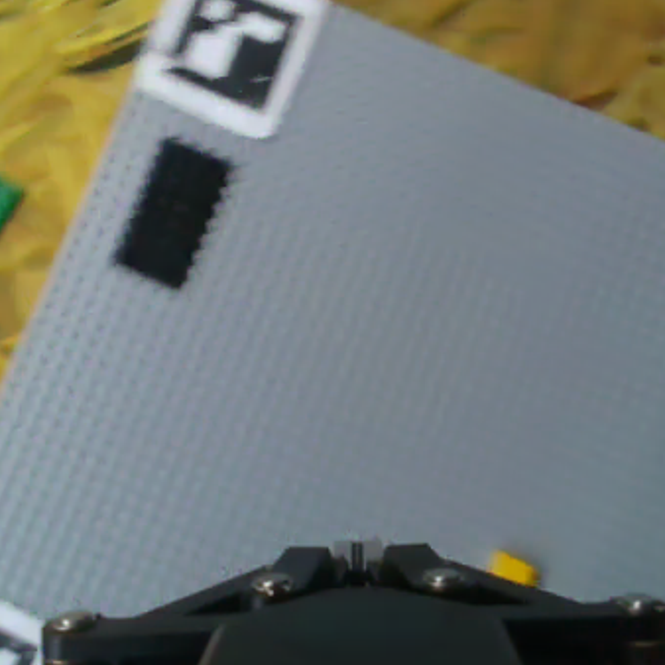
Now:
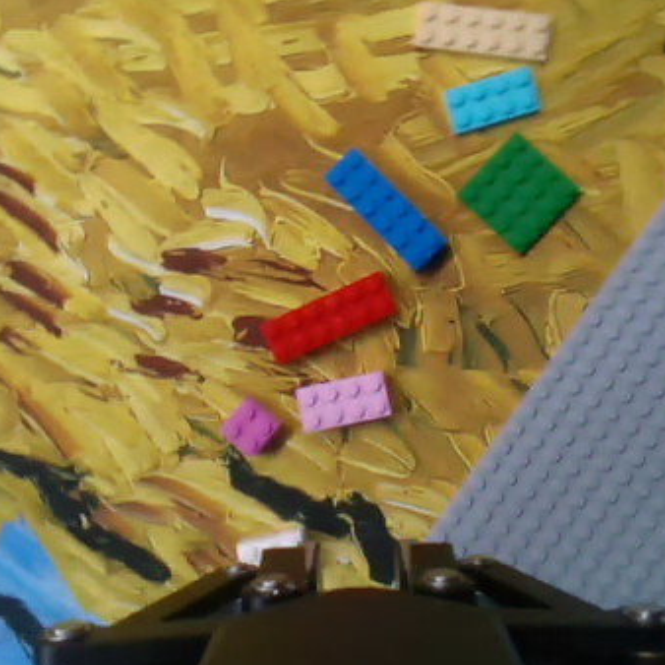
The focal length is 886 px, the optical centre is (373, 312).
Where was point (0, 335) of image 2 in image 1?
out of view
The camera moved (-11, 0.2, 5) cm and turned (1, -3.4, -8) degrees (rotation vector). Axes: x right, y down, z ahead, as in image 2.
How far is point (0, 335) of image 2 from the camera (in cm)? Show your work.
Match in image 1: out of view, so can't triangulate
Depth by eye ~ 33.6 cm
